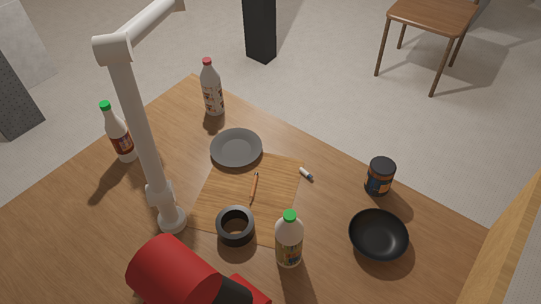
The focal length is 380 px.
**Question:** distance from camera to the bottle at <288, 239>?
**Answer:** about 88.3 cm

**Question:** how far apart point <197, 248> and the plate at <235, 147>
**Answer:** about 36.7 cm

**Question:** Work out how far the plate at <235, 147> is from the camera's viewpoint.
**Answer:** about 126.5 cm

